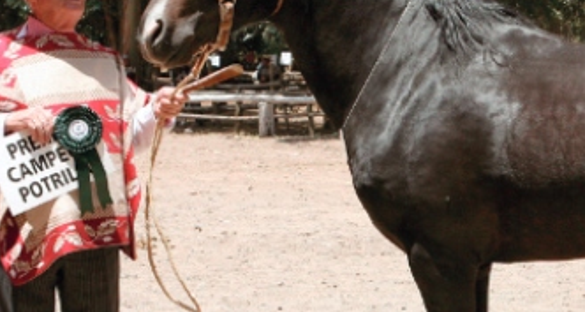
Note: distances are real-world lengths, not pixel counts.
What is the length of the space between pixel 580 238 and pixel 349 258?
5627mm

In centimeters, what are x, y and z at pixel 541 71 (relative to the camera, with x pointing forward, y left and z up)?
(408, -83, 28)

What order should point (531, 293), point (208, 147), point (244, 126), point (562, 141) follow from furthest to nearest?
point (244, 126), point (208, 147), point (531, 293), point (562, 141)

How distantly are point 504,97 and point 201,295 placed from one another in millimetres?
4602

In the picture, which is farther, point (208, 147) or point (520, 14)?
point (208, 147)

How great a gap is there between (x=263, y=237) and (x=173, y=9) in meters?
6.63

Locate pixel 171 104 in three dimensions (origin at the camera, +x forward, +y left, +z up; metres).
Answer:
(4.47, 0.43, 0.18)

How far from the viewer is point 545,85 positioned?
13.2 feet

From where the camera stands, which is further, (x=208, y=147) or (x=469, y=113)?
(x=208, y=147)

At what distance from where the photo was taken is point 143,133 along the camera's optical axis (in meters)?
4.58

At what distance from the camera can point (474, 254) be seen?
159 inches

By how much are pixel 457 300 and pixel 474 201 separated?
338 millimetres

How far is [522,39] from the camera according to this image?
13.8 feet

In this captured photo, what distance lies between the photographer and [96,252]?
4.47m

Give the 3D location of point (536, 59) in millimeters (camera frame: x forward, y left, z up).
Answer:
(4127, -822, 327)

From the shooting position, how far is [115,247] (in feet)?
14.7

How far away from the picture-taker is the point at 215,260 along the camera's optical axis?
31.8ft

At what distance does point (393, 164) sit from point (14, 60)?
4.58 ft

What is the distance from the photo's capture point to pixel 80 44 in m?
4.55

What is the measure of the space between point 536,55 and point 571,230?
2.00 ft

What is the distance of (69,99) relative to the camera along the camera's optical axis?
14.5 feet

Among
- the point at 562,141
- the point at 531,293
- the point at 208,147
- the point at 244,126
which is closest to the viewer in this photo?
the point at 562,141

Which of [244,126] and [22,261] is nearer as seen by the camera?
[22,261]
